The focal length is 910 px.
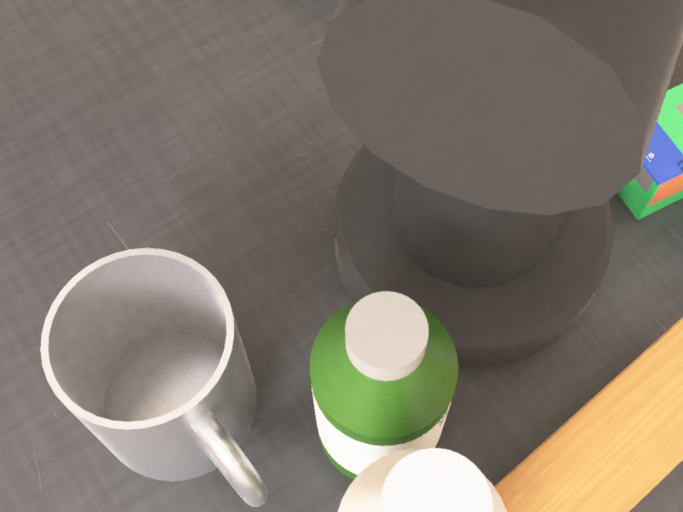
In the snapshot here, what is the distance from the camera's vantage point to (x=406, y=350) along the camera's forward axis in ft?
1.06

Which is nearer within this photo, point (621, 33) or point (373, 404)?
point (621, 33)

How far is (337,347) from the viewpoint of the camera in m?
0.35

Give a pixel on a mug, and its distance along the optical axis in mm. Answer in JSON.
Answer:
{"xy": [152, 364], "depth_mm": 452}

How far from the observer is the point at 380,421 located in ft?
1.13

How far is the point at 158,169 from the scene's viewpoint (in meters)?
0.51

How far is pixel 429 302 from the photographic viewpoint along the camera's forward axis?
1.414 feet

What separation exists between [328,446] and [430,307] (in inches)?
3.16

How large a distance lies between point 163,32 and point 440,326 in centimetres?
28.4

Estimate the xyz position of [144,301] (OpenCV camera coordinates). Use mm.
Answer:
(-91, 21, 421)

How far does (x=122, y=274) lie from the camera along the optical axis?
39.1cm

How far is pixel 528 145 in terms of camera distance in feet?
0.93

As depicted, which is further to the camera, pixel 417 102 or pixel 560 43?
pixel 417 102

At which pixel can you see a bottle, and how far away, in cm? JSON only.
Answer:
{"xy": [381, 380], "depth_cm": 33.3}

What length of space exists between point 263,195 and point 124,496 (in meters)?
0.17

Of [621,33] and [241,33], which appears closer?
[621,33]

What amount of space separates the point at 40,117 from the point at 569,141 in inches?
13.69

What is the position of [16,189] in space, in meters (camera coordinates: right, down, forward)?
(-0.178, -0.037, 0.502)

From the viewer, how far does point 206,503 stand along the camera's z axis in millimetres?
426
